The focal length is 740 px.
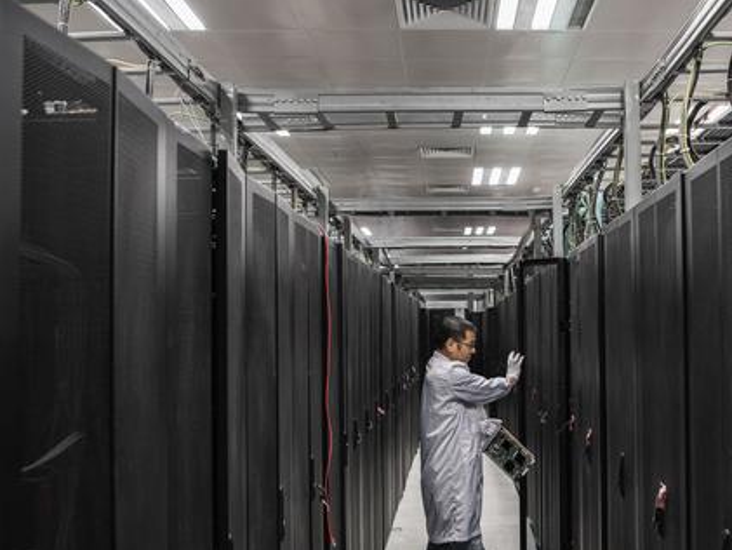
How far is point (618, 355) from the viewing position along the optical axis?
2.52 meters

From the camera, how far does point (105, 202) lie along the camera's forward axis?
104 centimetres

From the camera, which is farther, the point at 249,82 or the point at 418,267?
the point at 418,267

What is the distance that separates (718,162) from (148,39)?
134cm

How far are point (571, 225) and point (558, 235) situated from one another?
6.0 inches

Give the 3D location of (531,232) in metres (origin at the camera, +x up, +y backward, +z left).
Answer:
(0.38, -6.59, -1.48)

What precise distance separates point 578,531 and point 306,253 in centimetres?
202

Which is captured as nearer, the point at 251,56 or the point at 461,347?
the point at 461,347

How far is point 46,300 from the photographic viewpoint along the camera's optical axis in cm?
87

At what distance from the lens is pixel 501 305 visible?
28.7ft

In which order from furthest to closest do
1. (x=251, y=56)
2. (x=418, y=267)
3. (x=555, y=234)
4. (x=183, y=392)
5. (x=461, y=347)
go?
1. (x=418, y=267)
2. (x=251, y=56)
3. (x=555, y=234)
4. (x=461, y=347)
5. (x=183, y=392)

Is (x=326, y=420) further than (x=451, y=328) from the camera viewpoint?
No

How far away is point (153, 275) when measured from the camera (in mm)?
1216

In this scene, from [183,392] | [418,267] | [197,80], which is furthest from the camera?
[418,267]

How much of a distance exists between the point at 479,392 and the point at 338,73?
150 inches

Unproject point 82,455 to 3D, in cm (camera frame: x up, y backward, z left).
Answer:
(-23, -96, 36)

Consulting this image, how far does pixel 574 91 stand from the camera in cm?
290

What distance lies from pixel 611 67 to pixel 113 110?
5.90 meters

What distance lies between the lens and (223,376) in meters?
1.53

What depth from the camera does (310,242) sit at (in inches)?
103

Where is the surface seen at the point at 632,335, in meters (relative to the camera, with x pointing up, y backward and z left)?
(-0.19, -2.27, -0.84)

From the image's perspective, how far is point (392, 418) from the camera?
6.02 meters

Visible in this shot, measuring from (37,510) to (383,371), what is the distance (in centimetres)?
440
